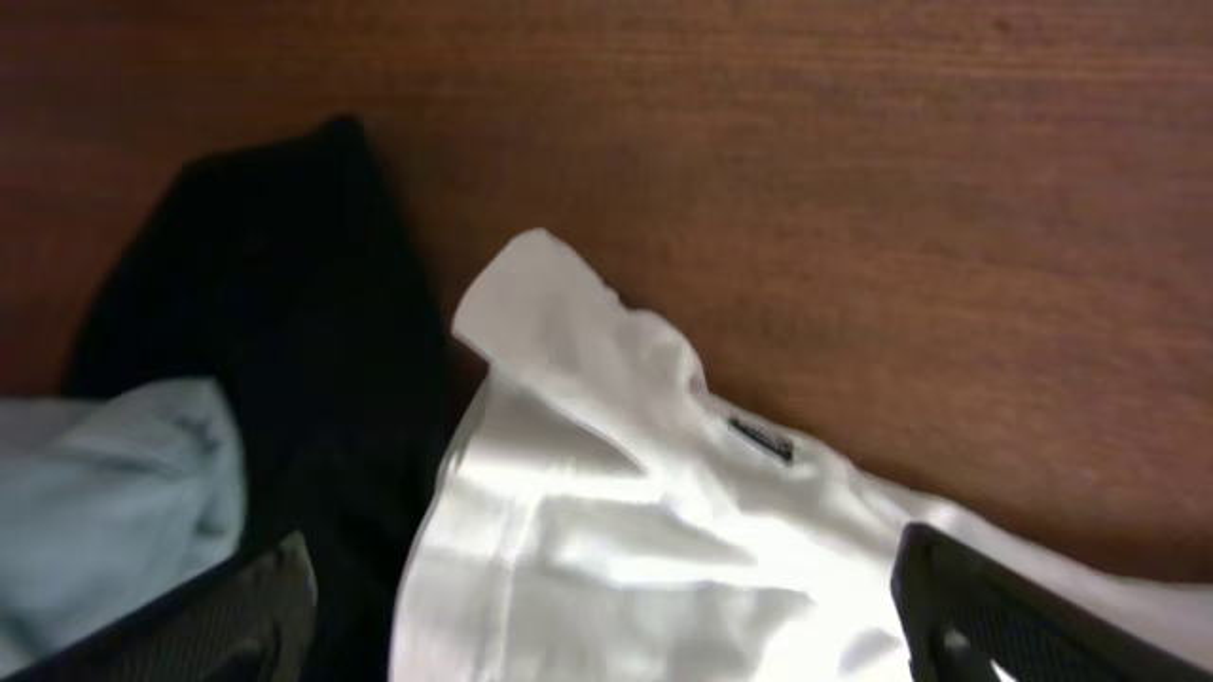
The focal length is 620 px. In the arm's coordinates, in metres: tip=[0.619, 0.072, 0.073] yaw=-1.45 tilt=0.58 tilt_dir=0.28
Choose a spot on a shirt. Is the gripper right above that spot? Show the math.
Shirt: at (626, 552)
Spot straight below the gripper: (628, 506)
Offset right in the picture ~ -0.001 m
Offset up in the picture ~ -0.012 m
Picture right, in the arm's axes = (cos(yaw), sin(yaw)) = (cos(-1.45), sin(-1.45)) = (0.121, -0.993)
Picture up, in the arm's axes = (-sin(yaw), cos(yaw)) = (0.993, 0.121)
Move = offset right * picture right + offset up * picture up = -0.001 * (0.121, -0.993) + (-0.012) * (0.993, 0.121) = (-0.012, 0.000) m
New position = tip + move = (0.619, 0.072) + (-0.012, 0.000) = (0.607, 0.072) m
Distance to move = sqrt((-0.012)**2 + 0.000**2) = 0.012 m
Lined up (within 0.02 m)? 0.012 < 0.02, so yes
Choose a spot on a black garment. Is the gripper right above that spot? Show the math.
Black garment: at (268, 323)
Spot straight below the gripper: (628, 506)
Offset right in the picture ~ -0.095 m
Offset up in the picture ~ 0.045 m
Picture right, in the arm's axes = (cos(yaw), sin(yaw)) = (cos(-1.45), sin(-1.45)) = (0.121, -0.993)
Picture up, in the arm's axes = (-sin(yaw), cos(yaw)) = (0.993, 0.121)
Move = offset right * picture right + offset up * picture up = -0.095 * (0.121, -0.993) + 0.045 * (0.993, 0.121) = (0.033, 0.100) m
New position = tip + move = (0.619, 0.072) + (0.033, 0.100) = (0.652, 0.172) m
Distance to move = sqrt(0.033**2 + 0.100**2) = 0.105 m
Lined up (within 0.02 m)? 0.105 >= 0.02, so no
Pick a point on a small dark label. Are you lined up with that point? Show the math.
Small dark label: at (759, 440)
Spot straight below the gripper: (628, 506)
Offset right in the picture ~ 0.032 m
Offset up in the picture ~ 0.016 m
Picture right, in the arm's axes = (cos(yaw), sin(yaw)) = (cos(-1.45), sin(-1.45)) = (0.121, -0.993)
Picture up, in the arm's axes = (-sin(yaw), cos(yaw)) = (0.993, 0.121)
Move = offset right * picture right + offset up * picture up = 0.032 * (0.121, -0.993) + 0.016 * (0.993, 0.121) = (0.020, -0.030) m
New position = tip + move = (0.619, 0.072) + (0.020, -0.030) = (0.639, 0.042) m
Distance to move = sqrt(0.020**2 + (-0.030)**2) = 0.036 m
Lined up (within 0.02 m)? 0.036 >= 0.02, so no
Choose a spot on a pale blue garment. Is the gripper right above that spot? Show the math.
Pale blue garment: at (114, 495)
Spot straight below the gripper: (628, 506)
Offset right in the picture ~ -0.113 m
Offset up in the picture ~ 0.003 m
Picture right, in the arm's axes = (cos(yaw), sin(yaw)) = (cos(-1.45), sin(-1.45)) = (0.121, -0.993)
Picture up, in the arm's axes = (-sin(yaw), cos(yaw)) = (0.993, 0.121)
Move = offset right * picture right + offset up * picture up = -0.113 * (0.121, -0.993) + 0.003 * (0.993, 0.121) = (-0.011, 0.113) m
New position = tip + move = (0.619, 0.072) + (-0.011, 0.113) = (0.608, 0.185) m
Distance to move = sqrt((-0.011)**2 + 0.113**2) = 0.114 m
Lined up (within 0.02 m)? 0.114 >= 0.02, so no
